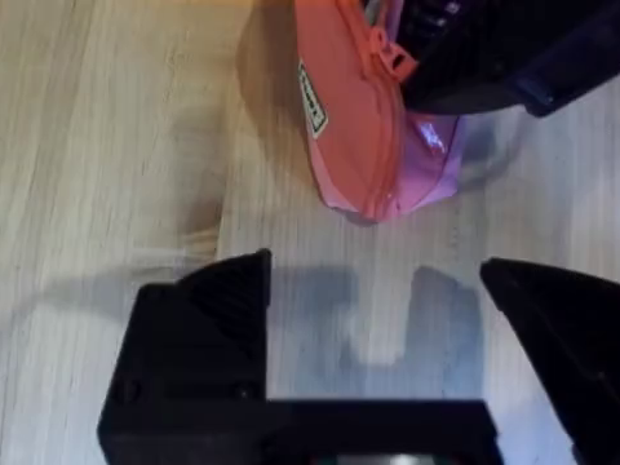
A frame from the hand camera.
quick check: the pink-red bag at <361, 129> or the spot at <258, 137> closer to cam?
The pink-red bag at <361, 129>

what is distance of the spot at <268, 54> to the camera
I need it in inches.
11.3 in

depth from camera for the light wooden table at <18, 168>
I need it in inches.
9.8 in

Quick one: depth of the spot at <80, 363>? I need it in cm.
23.8 cm

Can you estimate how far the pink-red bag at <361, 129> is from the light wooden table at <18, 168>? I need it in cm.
18.7 cm

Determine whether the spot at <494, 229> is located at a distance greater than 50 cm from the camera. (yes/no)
No

